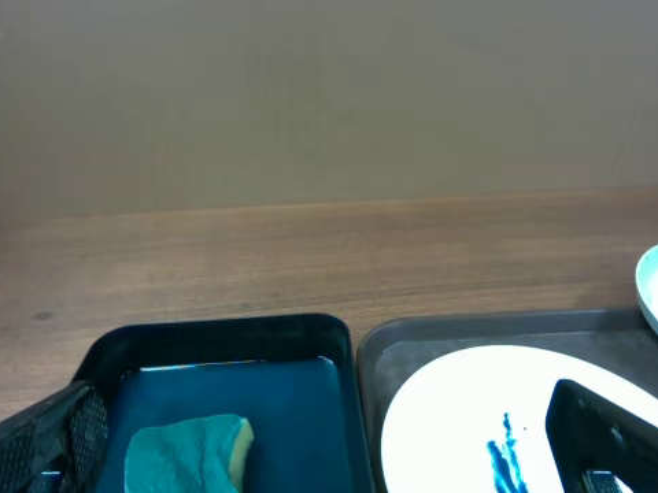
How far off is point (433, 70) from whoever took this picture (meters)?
It's 0.541 meters away.
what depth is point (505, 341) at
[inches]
It's 14.1 inches away.
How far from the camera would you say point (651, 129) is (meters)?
0.599 meters, roughly.
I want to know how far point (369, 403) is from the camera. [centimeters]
About 30.8 centimeters.
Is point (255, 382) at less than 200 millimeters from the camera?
nope
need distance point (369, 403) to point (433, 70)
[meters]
roughly 0.411 meters
